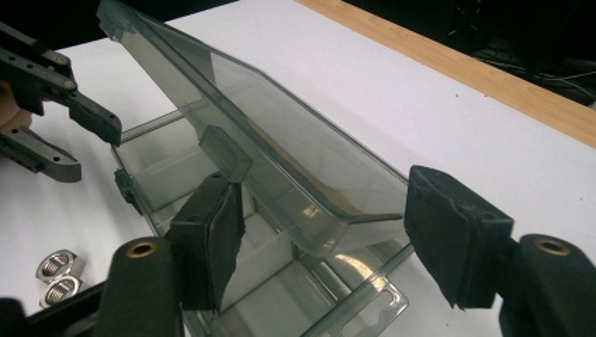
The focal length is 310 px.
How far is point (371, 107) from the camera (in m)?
0.314
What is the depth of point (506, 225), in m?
0.066
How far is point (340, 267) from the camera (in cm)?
20.0
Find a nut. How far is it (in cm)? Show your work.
Position in the image: (61, 263)
Endpoints: (57, 252), (61, 275)
Apparent size = √((61 − 57)² + (275 − 252)²) = 23 px
Real size ≈ 1.5 cm
Depth = focal length × real size / apparent size = 310 × 1.5 / 23 = 20.2 cm
